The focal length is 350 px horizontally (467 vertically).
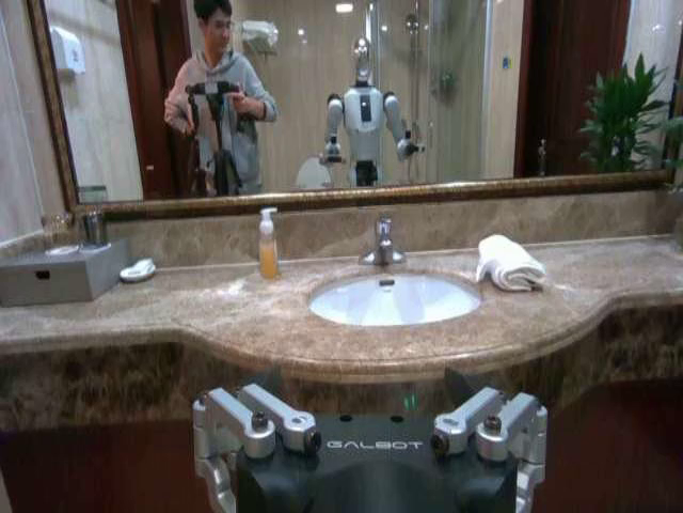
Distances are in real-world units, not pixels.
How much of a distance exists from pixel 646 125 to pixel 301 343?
1.316 m

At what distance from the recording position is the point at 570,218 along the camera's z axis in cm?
114.7

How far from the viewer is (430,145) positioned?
9.779 feet

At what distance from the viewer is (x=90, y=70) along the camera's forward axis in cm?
132.0

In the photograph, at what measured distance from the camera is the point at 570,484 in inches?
41.08

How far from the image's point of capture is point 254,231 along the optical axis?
111.5cm

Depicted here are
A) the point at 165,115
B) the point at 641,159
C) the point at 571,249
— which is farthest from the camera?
the point at 165,115

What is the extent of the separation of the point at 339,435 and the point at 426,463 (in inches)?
1.34

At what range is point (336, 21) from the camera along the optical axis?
3.070 meters

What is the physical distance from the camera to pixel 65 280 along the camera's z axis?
91.8 cm

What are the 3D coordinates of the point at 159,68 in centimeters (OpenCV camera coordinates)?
(-113.5, -86.4, 207.1)

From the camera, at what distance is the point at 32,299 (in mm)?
925

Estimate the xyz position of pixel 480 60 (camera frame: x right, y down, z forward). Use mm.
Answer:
(1028, -1142, 2624)

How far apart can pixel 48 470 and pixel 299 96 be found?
2.726 m

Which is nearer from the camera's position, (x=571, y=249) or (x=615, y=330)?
(x=615, y=330)

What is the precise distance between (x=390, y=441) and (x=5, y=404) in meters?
1.148

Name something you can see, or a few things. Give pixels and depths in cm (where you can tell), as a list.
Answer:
- brown marble sink counter [192,321]: 80.3 cm
- white folded towel [509,264]: 85.0 cm
- wide framed mirror [481,87]
